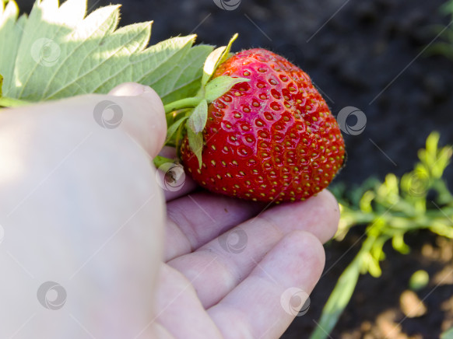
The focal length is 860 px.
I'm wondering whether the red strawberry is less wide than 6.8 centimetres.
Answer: yes
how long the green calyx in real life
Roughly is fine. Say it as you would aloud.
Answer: three centimetres
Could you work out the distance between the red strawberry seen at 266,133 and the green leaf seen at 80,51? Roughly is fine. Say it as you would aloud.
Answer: five centimetres
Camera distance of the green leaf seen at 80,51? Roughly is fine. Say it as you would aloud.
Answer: twenty-two centimetres
